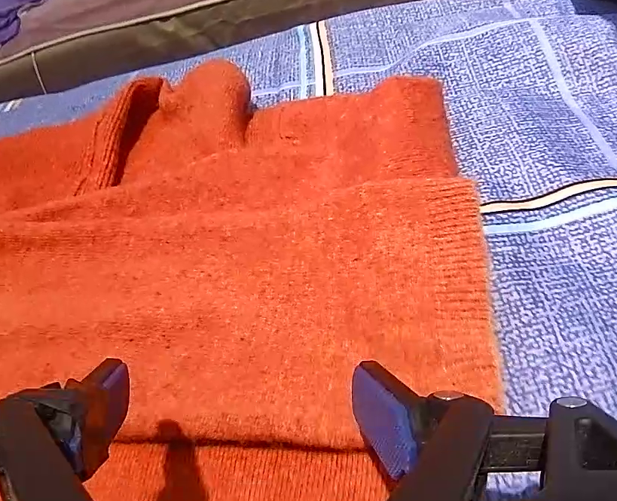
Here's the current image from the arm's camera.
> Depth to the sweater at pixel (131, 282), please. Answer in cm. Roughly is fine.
22 cm.
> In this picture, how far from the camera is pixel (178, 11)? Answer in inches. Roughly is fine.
29 in.
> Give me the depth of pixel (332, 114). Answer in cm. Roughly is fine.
29 cm.
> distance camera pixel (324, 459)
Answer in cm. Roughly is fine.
16 cm.
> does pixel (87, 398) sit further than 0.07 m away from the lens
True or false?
True.
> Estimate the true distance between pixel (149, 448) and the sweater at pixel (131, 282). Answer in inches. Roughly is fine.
3 in.
